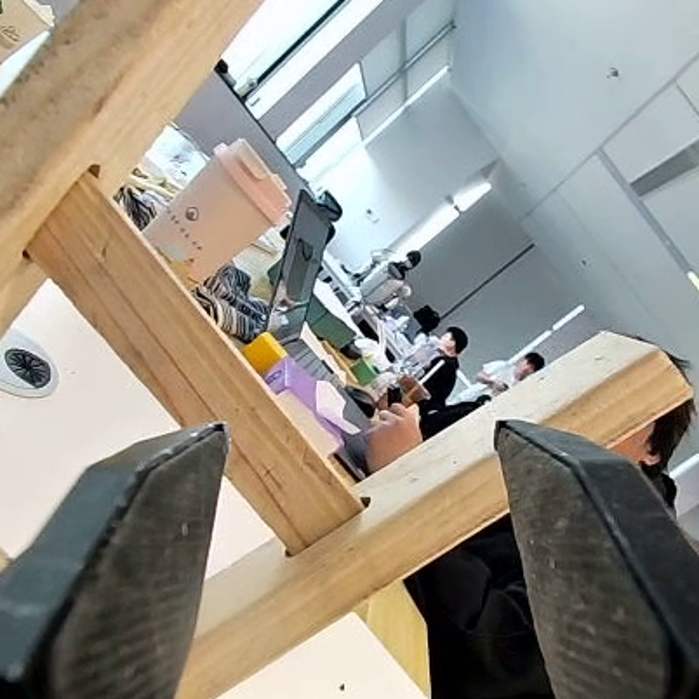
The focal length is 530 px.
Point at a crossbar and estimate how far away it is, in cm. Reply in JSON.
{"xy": [188, 386], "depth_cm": 14.8}
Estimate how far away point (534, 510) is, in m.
0.085
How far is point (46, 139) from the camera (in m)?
0.117
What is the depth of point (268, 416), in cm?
14.9
